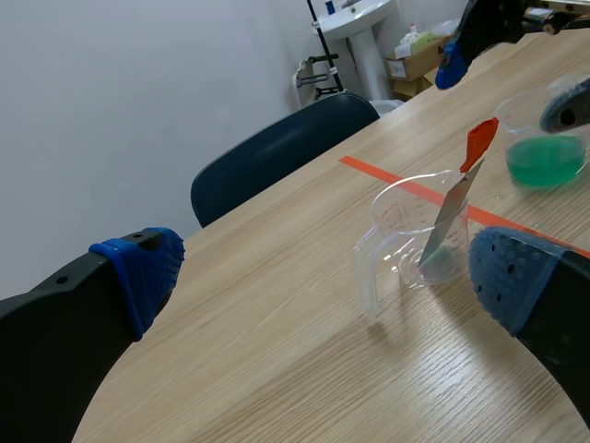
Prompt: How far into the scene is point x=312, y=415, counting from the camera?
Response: 31.3 centimeters

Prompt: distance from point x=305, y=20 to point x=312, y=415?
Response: 233.3 centimeters

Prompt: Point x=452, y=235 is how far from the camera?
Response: 32.9 centimeters

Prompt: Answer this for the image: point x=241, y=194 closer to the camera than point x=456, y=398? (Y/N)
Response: N

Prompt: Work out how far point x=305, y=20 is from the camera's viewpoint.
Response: 216.6 centimeters

